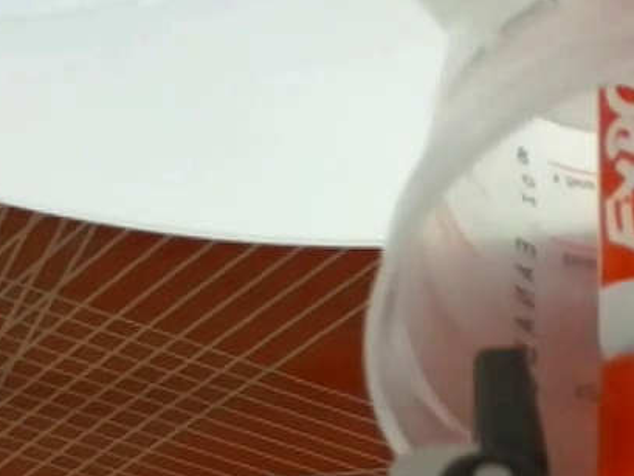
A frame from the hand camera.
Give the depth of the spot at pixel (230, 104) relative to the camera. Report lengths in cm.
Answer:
25.6 cm
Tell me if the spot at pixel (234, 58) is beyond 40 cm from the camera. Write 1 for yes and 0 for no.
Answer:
0
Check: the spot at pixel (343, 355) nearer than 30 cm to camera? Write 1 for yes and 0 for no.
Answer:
0
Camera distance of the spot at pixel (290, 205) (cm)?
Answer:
27.2 cm
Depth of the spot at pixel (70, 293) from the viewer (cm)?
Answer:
62.8 cm
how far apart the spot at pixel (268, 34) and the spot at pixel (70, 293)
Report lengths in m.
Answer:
0.408 m
